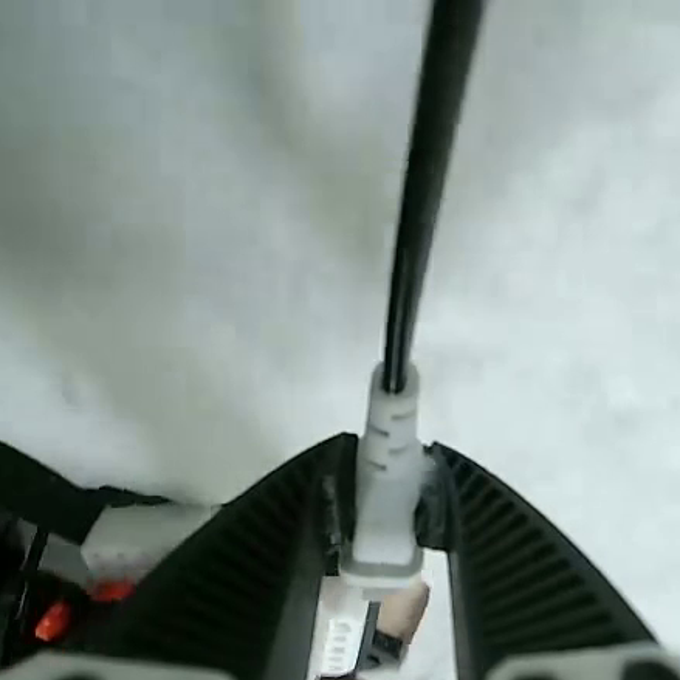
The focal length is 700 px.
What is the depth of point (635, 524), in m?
0.19
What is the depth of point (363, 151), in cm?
11.8
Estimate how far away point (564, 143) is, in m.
0.11
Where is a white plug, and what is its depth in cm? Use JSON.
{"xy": [383, 564], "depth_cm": 12.7}
